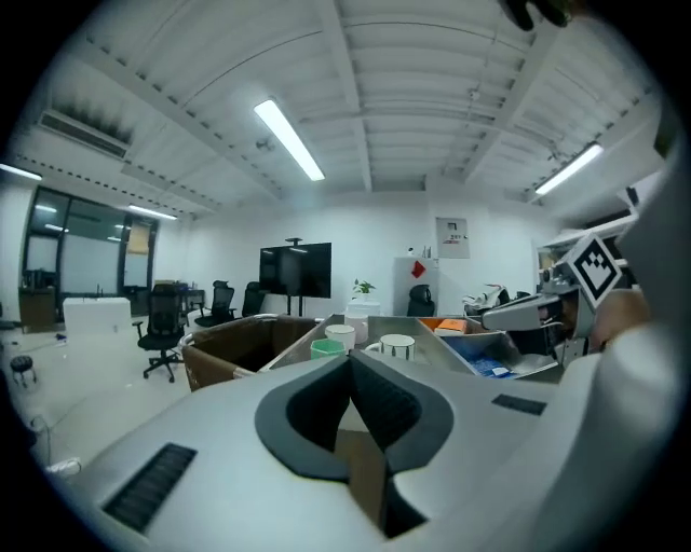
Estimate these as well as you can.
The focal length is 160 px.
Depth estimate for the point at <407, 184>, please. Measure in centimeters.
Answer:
236.5 cm
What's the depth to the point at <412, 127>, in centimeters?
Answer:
136.0 cm
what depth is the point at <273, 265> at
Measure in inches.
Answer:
89.1 in
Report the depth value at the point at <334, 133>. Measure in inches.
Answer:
60.2 in
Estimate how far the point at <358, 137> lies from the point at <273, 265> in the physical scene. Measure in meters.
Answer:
1.969 m
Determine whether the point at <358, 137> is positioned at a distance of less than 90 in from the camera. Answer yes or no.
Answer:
Yes
